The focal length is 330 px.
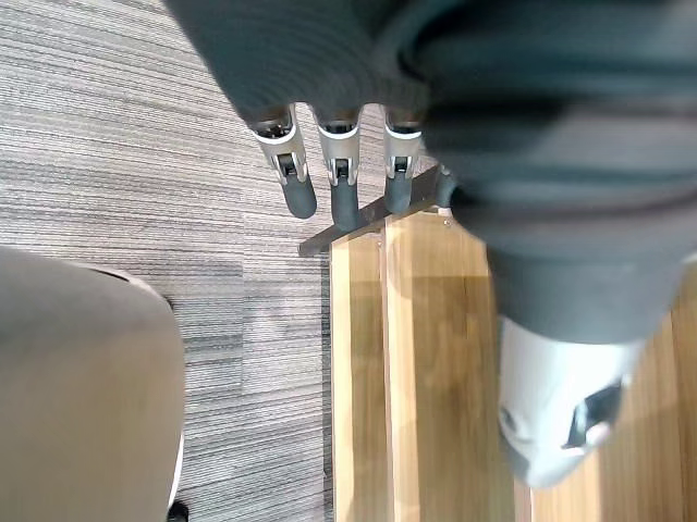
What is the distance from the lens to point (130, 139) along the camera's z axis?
0.495 meters

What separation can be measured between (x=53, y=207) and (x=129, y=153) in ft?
0.404

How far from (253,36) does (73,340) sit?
14.8 centimetres

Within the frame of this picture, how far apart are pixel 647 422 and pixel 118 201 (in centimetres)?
67.0

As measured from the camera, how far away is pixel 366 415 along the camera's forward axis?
53.3 cm

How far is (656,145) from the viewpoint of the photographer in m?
0.050

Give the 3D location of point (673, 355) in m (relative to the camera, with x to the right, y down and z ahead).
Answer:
(0.291, 0.079, 0.305)

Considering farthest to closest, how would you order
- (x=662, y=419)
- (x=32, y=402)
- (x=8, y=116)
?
(x=8, y=116)
(x=662, y=419)
(x=32, y=402)

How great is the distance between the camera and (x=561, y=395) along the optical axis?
73 mm

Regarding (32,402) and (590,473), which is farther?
(590,473)

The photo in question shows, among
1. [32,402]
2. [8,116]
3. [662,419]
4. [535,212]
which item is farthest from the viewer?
[8,116]

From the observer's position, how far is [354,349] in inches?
20.97

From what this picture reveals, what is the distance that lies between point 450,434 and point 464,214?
0.360m

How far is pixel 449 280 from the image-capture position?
37.7cm

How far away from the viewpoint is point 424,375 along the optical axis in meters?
0.368

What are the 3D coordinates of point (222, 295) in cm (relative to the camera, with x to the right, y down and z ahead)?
(-22.4, 4.2, 53.9)

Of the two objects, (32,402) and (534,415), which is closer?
(534,415)

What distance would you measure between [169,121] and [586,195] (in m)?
0.616

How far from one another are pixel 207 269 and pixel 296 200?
1.414 ft

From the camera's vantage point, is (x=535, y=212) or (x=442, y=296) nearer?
(x=535, y=212)

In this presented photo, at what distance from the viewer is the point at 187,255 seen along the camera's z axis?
20.46 inches

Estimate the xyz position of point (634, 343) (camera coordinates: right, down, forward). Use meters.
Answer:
(0.052, 0.014, 0.063)

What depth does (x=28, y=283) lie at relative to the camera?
5.51 inches
